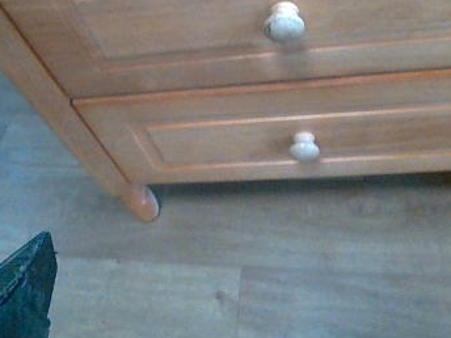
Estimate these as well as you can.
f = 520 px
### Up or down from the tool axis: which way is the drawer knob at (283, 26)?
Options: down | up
down

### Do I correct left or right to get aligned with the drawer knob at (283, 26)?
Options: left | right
right

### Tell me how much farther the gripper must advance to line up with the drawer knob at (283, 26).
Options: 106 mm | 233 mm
233 mm

